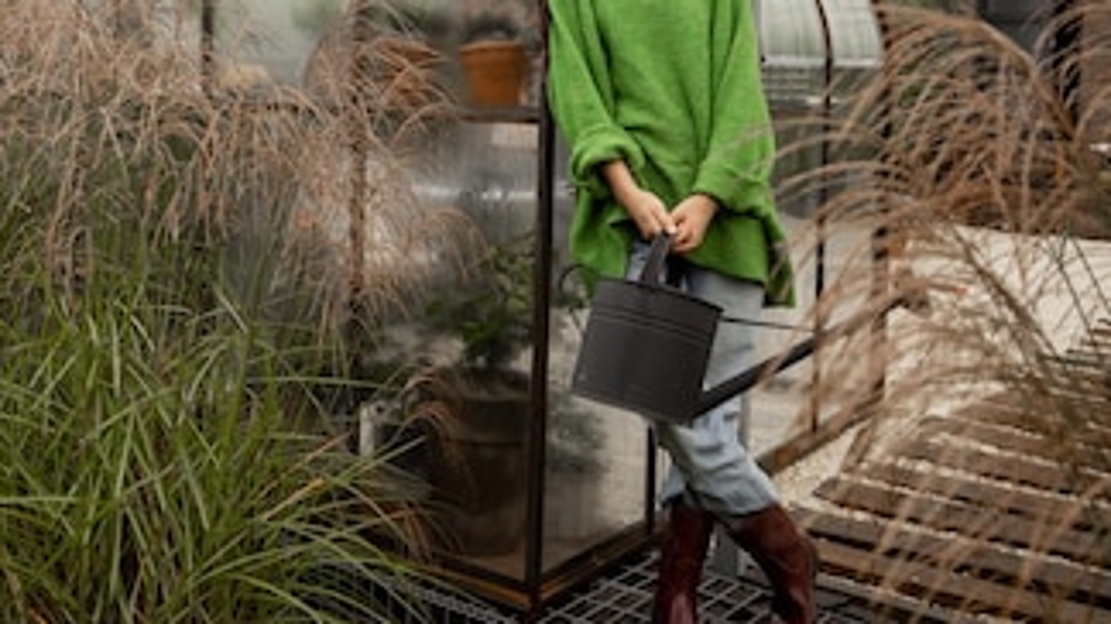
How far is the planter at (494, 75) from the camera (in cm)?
259.0
